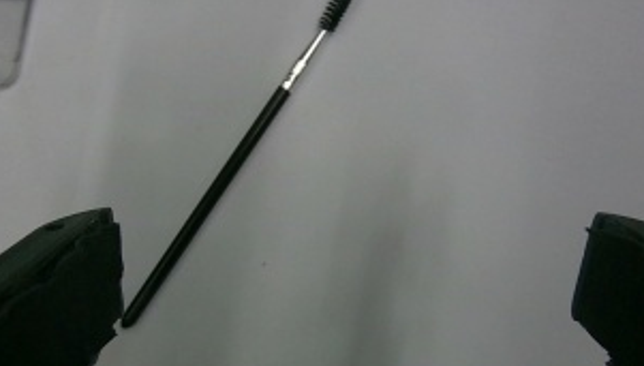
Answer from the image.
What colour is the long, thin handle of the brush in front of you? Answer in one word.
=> Black
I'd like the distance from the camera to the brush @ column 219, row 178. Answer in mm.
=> Approx. 188 mm
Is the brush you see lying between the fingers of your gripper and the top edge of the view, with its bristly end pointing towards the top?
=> Yes, the bristly end of the brush points towards the top of the view.
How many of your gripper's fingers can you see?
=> Two of my gripper's fingers are visible.
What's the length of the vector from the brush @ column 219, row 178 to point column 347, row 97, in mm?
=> Approx. 62 mm
